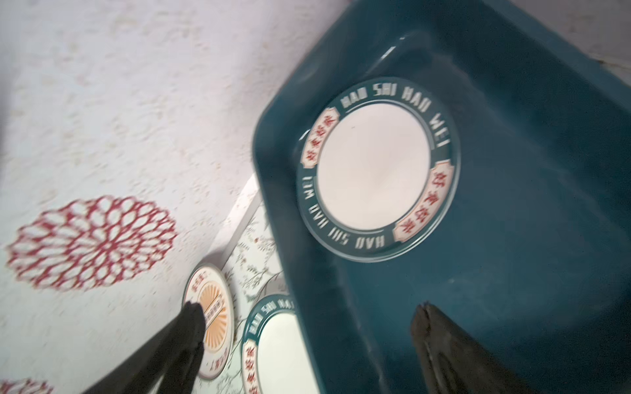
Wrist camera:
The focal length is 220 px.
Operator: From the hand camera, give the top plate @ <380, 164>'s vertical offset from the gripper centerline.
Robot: 0.2 inches up
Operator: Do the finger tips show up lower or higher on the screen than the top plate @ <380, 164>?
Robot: lower
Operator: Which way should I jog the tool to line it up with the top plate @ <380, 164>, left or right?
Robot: right
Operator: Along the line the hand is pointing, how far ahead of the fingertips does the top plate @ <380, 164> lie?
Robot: 6.3 inches
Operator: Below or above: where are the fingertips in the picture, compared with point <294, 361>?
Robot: above
